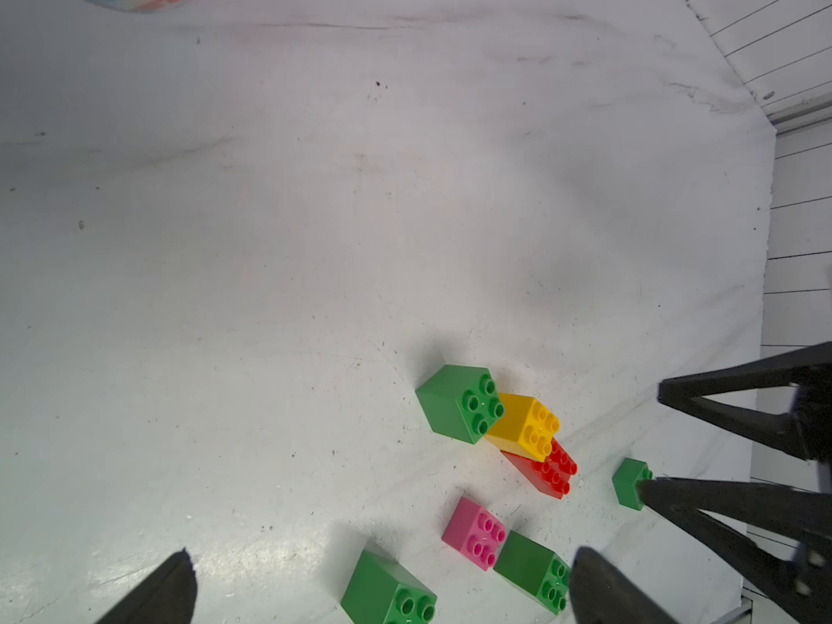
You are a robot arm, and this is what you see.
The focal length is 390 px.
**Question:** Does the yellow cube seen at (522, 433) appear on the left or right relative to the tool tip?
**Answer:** right

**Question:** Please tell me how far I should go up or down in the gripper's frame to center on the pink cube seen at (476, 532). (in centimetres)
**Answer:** 13.5 cm down

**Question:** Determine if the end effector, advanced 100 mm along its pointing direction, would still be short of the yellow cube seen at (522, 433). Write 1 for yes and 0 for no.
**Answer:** 1

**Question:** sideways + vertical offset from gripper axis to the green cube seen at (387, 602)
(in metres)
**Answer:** 0.011 m right, 0.117 m down

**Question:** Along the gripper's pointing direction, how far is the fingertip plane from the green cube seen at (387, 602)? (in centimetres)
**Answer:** approx. 6.3 cm

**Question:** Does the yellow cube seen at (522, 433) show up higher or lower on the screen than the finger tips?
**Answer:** higher

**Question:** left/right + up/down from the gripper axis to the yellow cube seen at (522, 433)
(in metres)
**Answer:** 0.094 m right, 0.062 m down

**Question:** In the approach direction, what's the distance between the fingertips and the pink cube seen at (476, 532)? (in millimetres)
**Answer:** approx. 118 mm

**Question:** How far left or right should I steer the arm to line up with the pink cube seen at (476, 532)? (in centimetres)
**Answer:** 7.4 cm right

